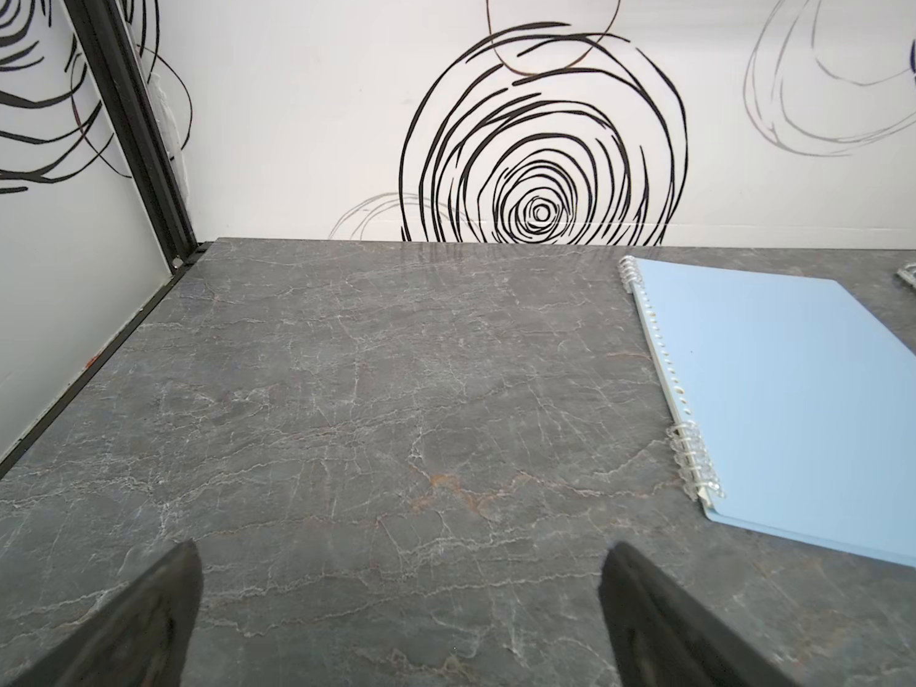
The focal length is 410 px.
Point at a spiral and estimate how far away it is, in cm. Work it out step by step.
Location: (550, 156)
Endpoints: (408, 131), (686, 134)
Span in pixels = √((686 - 408)² + (134 - 131)²) = 278 px
Actual span ≈ 29.1 cm
Distance from the camera = focal length · actual span / span in pixels = 410 · 29.1 / 278 = 42.9 cm
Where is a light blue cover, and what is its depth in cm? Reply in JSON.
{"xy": [854, 457], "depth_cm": 24.6}
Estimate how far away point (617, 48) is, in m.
0.40
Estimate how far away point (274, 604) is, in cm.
19.3
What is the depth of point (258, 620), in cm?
18.8
